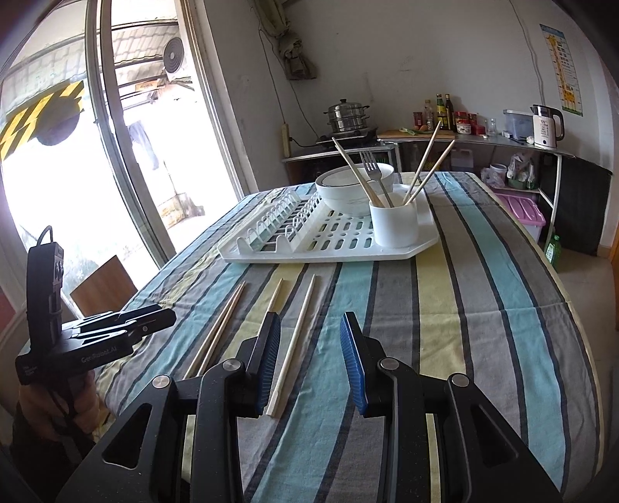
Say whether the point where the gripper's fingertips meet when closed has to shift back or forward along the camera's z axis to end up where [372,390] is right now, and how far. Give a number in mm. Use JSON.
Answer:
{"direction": "back", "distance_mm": 59}

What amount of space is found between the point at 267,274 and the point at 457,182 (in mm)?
506

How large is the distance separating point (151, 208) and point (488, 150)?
2.017 meters

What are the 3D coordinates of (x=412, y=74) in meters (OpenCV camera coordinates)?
(0.703, -1.234, 1.114)

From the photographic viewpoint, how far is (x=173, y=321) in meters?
0.202

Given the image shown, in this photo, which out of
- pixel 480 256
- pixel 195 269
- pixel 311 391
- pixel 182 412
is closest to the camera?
pixel 182 412

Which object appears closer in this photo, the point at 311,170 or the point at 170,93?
the point at 311,170

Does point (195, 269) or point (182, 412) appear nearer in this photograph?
point (182, 412)

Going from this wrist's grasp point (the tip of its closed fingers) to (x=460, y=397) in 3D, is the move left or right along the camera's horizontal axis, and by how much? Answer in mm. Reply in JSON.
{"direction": "right", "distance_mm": 50}

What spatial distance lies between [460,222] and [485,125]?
1.352 metres

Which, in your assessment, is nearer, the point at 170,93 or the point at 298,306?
the point at 298,306

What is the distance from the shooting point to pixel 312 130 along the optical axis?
1683mm

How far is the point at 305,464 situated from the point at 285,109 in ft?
5.754

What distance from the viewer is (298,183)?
1.628 metres

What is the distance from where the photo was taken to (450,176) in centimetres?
53.2

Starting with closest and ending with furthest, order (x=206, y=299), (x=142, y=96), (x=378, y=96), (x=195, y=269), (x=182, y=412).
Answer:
(x=182, y=412), (x=206, y=299), (x=195, y=269), (x=378, y=96), (x=142, y=96)

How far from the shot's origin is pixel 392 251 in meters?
0.305

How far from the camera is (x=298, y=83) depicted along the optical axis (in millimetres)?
1493

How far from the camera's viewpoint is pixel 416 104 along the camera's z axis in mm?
1232

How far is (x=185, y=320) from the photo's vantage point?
308mm

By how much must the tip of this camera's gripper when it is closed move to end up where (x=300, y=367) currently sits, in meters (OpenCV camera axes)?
(-0.008, 0.066, 0.082)

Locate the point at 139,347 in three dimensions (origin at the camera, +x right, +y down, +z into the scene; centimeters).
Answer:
(-25.5, 13.2, 27.6)

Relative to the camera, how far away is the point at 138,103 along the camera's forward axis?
2.048 meters

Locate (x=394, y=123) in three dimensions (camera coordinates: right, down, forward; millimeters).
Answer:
(608, -953, 1389)

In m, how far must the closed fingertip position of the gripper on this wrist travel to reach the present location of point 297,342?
0.119

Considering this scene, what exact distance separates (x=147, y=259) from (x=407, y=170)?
1626 millimetres

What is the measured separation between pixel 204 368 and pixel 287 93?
5.730 feet
